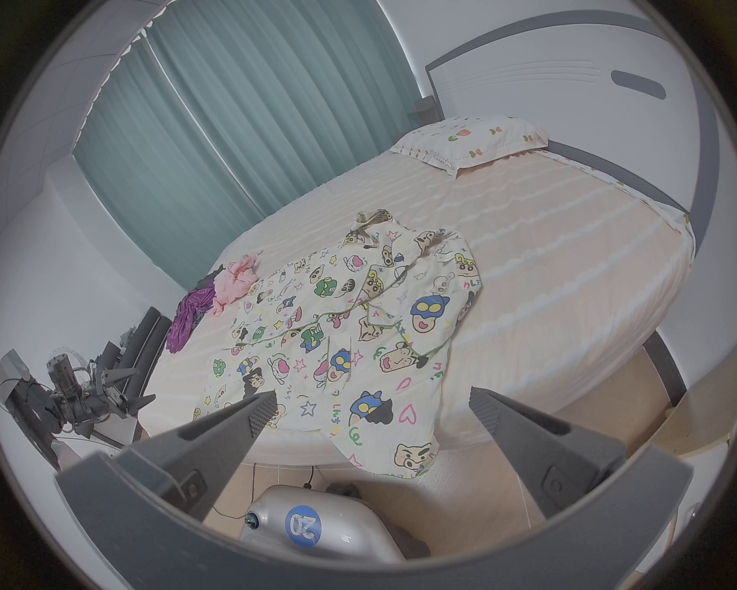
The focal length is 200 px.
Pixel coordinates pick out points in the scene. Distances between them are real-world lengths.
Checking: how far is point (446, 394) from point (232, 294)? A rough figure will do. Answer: I'd say 691 mm.
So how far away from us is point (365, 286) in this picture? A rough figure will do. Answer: Roughly 348 mm.
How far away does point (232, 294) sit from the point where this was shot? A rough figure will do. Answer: The camera is 598 mm from point (232, 294).
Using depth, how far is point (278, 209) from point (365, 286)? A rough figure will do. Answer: Roughly 1708 mm in a straight line.
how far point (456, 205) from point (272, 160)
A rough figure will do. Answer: About 1624 mm.
